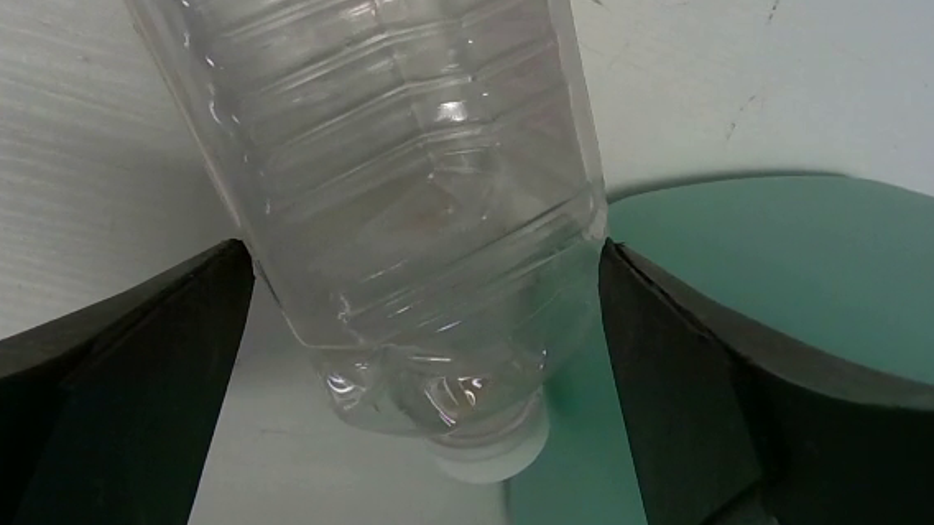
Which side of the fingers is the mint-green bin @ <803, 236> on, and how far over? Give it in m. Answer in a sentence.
My estimate is 0.115 meters right.

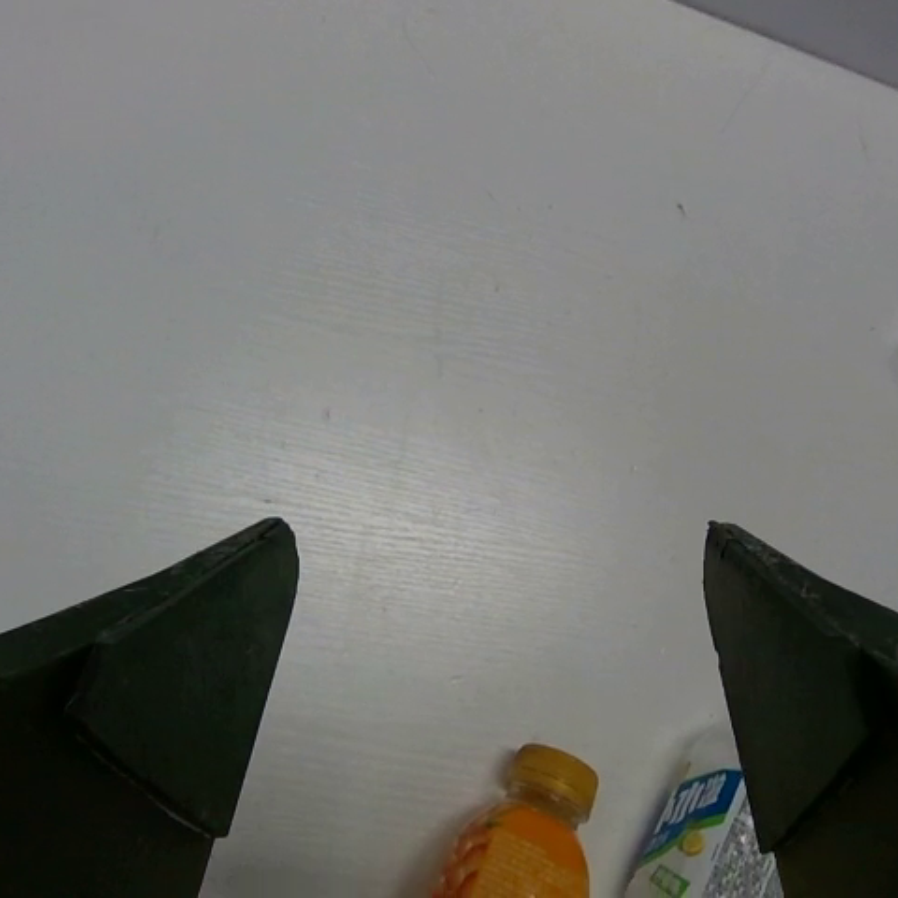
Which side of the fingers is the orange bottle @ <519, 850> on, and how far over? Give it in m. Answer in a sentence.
My estimate is 0.004 meters right.

